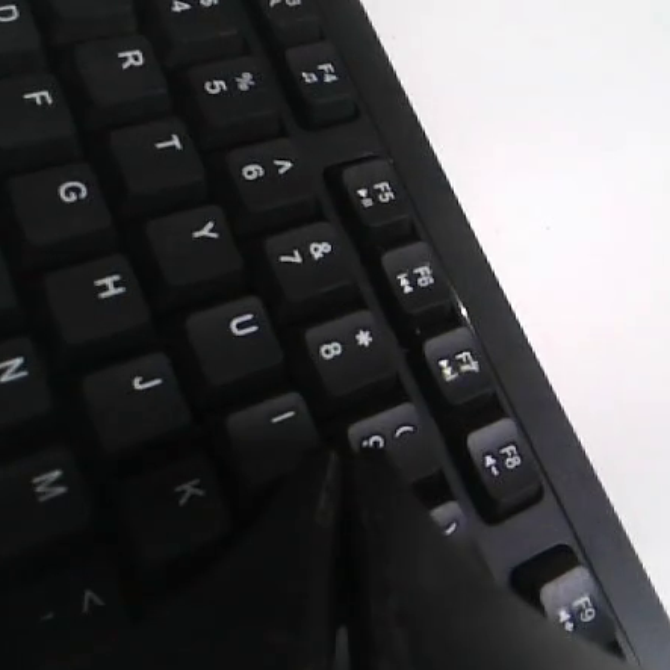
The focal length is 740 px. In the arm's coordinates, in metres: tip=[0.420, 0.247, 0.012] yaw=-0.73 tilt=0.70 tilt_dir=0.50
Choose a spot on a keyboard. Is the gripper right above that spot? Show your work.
Keyboard: pixel (170, 257)
Going straight down, the gripper lands at: (332, 542)
Gap right in the image ≈ -0.031 m
Gap up in the image ≈ 0.048 m
Image right, in the arm's axes = (cos(yaw), sin(yaw)) = (cos(-0.73), sin(-0.73)) = (0.745, -0.667)
Image up, in the arm's axes = (-sin(yaw), cos(yaw)) = (0.667, 0.745)
Move = gap right × image right + gap up × image up = -0.031 × (0.745, -0.667) + 0.048 × (0.667, 0.745) = (0.009, 0.056) m
Target = tip + move = (0.420, 0.247) + (0.009, 0.056) = (0.429, 0.303) m
Distance to move = √(0.009² + 0.056²) = 0.057 m
Lined up (within 0.02 m)? 0.057 ≥ 0.02, so no
